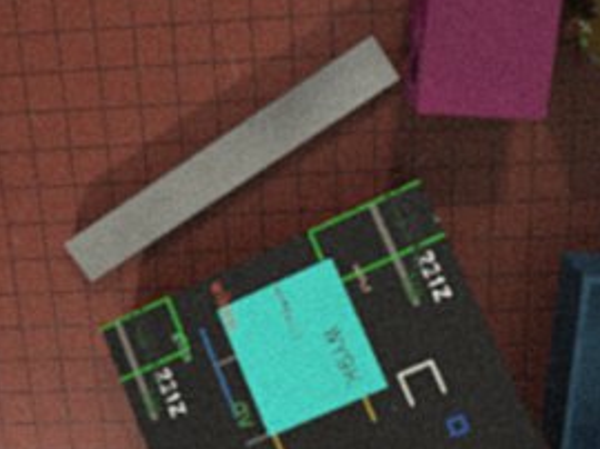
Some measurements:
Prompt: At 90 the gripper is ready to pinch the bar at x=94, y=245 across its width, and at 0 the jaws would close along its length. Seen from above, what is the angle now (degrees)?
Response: 35

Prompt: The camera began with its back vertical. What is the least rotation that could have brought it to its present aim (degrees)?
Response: 76

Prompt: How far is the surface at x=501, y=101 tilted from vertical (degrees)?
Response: 90

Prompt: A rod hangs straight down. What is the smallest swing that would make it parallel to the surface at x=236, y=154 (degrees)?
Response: 90

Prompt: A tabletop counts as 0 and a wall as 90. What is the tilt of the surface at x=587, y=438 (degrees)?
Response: 88

